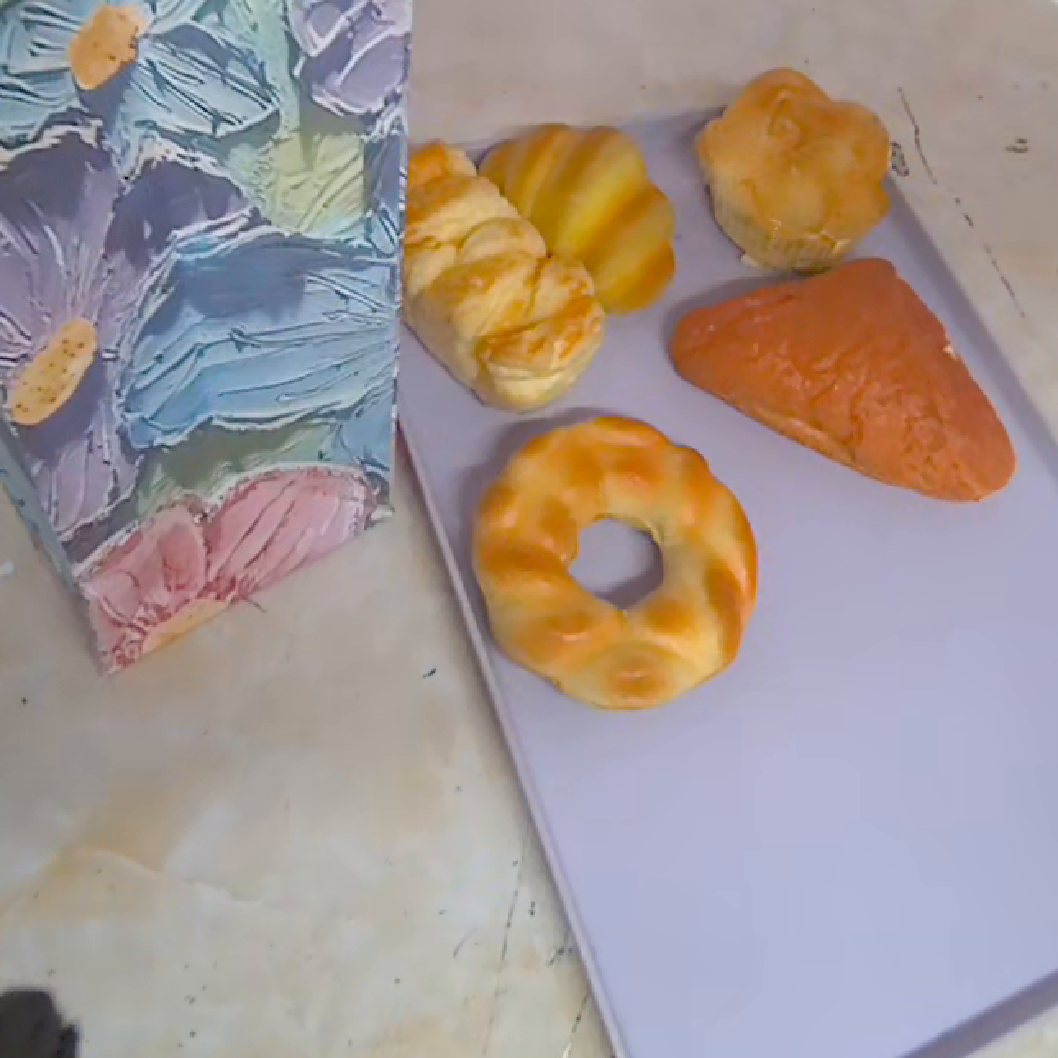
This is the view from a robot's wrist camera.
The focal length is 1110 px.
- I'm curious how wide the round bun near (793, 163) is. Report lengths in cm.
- Best guess: 8.3 cm.
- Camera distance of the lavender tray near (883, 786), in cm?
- 39.9 cm.
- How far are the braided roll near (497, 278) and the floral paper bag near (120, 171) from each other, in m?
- Estimated: 0.209 m.
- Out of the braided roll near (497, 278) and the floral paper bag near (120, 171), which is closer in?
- The nearer one is the floral paper bag.
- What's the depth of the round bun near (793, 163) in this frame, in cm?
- Close to 48.2 cm.
